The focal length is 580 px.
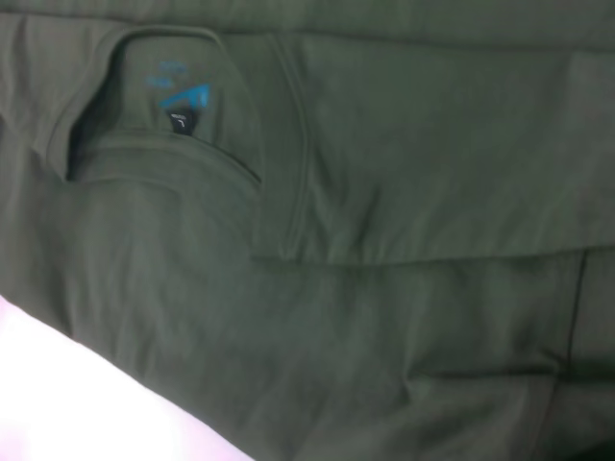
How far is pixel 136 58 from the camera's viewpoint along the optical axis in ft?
1.116

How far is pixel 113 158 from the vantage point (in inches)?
13.65

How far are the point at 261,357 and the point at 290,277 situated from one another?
0.041m

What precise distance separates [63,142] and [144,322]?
136mm

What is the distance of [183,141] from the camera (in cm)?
31.7

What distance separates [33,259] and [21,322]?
0.152ft

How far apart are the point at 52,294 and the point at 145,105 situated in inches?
5.38

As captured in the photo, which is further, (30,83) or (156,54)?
(30,83)

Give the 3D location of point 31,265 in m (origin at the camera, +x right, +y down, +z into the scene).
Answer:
(-0.186, 0.021, 0.388)

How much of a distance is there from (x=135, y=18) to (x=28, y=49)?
11.1cm

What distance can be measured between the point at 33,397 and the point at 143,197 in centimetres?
16.4

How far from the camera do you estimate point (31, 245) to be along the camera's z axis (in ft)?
1.278

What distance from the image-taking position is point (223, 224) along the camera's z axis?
29.5 centimetres

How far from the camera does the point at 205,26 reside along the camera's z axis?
31.6 centimetres

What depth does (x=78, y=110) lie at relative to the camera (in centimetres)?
36.7

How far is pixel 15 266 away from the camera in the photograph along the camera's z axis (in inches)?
15.75

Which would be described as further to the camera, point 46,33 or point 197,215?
point 46,33

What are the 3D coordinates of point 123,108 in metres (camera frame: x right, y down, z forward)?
(-0.112, -0.074, 0.348)

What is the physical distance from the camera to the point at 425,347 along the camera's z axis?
0.244 m

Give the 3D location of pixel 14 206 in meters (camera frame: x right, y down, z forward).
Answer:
(-0.204, -0.019, 0.403)

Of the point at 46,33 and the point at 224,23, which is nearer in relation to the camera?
the point at 224,23
